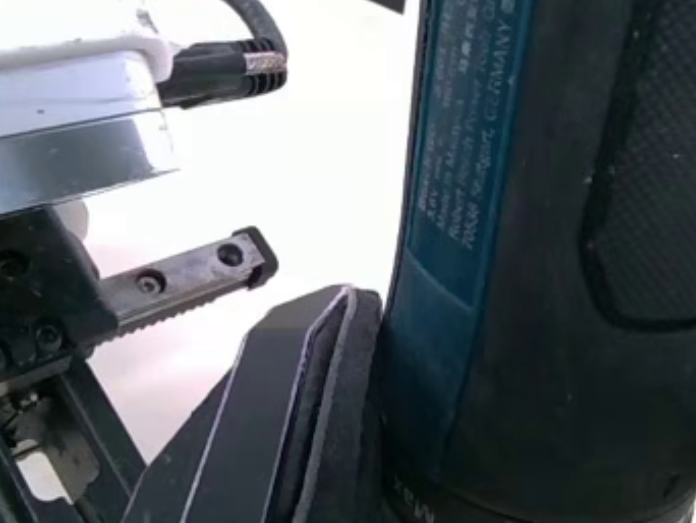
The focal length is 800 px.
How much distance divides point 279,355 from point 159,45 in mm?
61

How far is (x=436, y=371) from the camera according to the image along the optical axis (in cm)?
7.4

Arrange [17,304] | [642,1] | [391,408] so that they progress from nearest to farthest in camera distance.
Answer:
[642,1] < [391,408] < [17,304]

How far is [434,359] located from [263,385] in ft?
0.05

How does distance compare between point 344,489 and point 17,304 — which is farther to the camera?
point 17,304

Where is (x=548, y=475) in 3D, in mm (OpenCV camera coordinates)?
(19, 20, 73)

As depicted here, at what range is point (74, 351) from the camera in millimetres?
141

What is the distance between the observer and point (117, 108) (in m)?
0.11

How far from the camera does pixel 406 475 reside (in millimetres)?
81

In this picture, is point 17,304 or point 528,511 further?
point 17,304

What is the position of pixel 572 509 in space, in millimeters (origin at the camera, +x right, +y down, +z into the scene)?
(22, 24, 74)

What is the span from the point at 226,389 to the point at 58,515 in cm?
7.9

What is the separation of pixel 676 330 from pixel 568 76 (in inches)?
0.97

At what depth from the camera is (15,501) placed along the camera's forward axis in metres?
0.13

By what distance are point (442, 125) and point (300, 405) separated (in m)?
0.03

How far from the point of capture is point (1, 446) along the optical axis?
134mm

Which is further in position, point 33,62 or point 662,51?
point 33,62

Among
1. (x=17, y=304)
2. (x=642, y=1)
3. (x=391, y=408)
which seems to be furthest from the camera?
(x=17, y=304)

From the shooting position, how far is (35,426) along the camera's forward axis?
148mm

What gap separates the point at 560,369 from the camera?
68mm

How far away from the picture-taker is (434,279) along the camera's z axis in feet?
0.24

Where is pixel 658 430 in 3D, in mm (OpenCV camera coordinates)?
(29, 16, 71)
